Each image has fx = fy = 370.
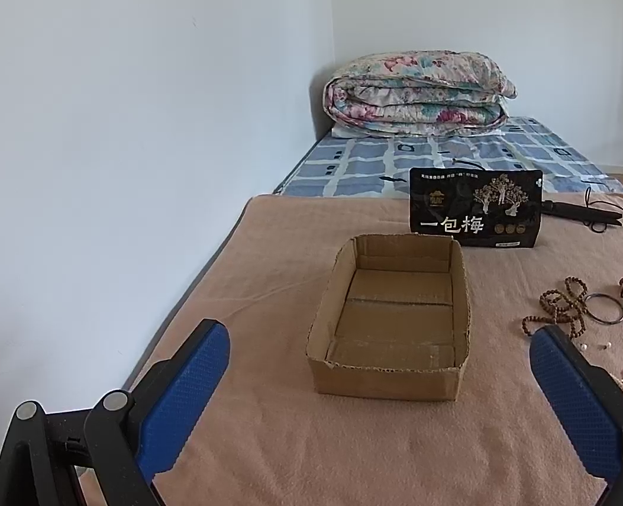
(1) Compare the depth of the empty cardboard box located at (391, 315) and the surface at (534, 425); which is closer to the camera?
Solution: surface at (534, 425)
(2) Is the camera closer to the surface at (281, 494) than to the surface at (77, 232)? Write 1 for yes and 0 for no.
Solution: 1
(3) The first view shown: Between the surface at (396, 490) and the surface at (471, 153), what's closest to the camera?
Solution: surface at (396, 490)
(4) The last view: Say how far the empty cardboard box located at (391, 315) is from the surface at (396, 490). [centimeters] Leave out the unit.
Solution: 25.0
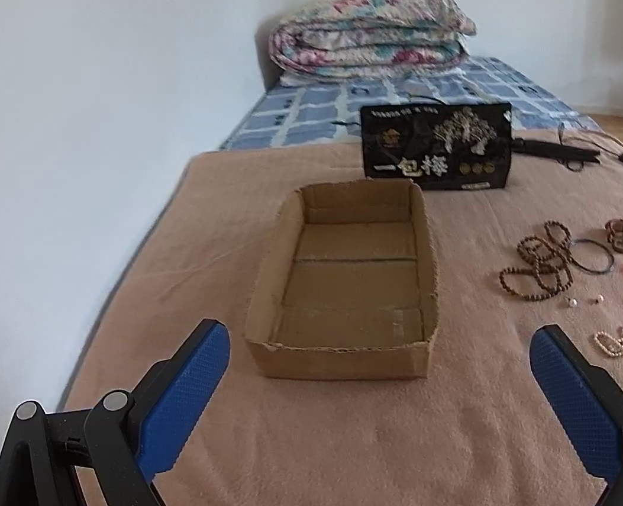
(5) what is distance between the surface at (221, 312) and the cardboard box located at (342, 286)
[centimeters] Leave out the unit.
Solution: 14.7
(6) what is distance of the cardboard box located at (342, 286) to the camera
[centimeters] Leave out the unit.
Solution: 41.7
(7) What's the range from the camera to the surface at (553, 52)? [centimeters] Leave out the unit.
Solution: 137.7
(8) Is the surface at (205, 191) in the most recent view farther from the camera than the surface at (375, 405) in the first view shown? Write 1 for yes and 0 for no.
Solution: 1
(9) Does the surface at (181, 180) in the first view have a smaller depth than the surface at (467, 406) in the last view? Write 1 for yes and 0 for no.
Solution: 0
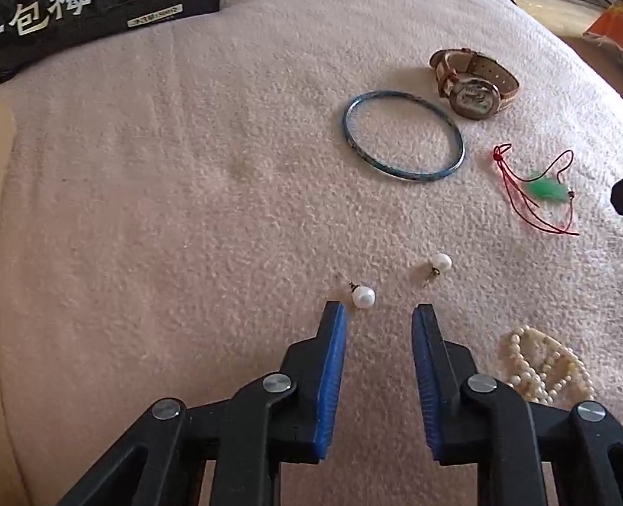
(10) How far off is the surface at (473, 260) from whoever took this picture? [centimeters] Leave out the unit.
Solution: 15.8
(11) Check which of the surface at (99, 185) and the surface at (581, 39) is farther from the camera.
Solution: surface at (581, 39)
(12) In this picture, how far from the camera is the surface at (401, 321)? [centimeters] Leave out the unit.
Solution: 14.2
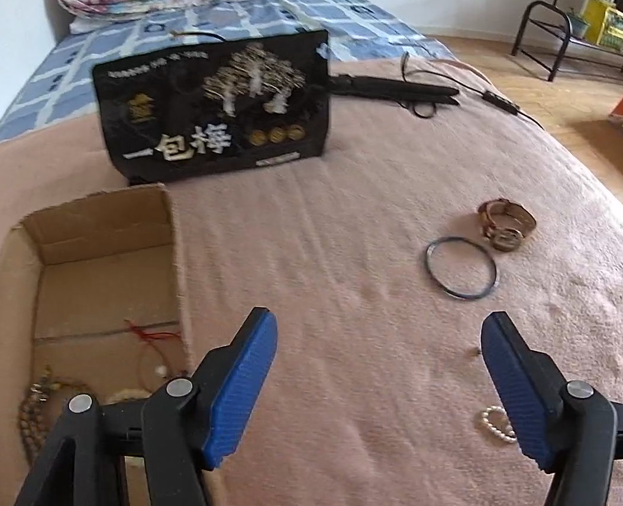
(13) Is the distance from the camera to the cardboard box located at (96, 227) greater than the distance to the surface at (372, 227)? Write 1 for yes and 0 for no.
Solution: 0
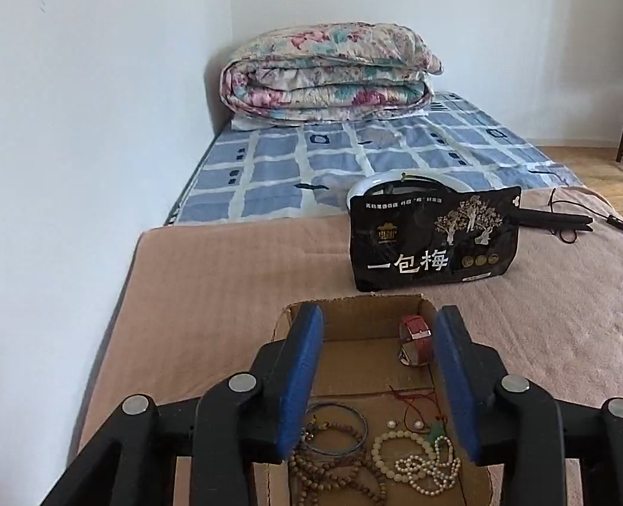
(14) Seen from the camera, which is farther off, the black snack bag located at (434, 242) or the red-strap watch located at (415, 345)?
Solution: black snack bag
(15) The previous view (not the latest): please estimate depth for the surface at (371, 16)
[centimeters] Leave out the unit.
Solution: 84.2
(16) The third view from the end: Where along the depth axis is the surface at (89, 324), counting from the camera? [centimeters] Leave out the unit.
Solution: 13.0
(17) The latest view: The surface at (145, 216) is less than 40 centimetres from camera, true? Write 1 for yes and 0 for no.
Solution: 0
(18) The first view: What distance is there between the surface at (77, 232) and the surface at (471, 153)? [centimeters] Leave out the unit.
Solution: 112.3
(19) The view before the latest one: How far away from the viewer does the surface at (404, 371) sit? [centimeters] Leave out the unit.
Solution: 25.1
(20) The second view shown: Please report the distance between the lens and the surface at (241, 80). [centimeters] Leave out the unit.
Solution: 103.1
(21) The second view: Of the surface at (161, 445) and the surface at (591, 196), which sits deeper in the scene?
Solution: surface at (591, 196)
